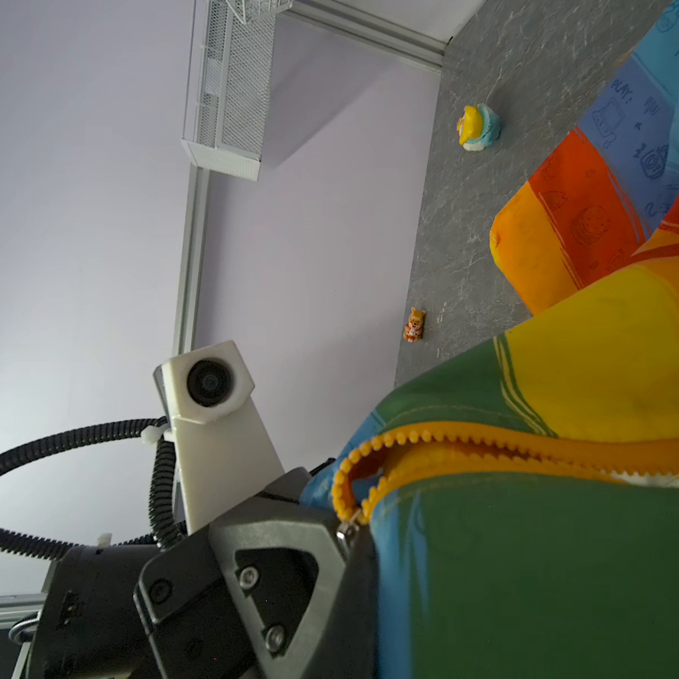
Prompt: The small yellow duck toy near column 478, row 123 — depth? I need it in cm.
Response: 43.9 cm

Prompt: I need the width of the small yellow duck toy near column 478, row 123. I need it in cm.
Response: 4.9 cm

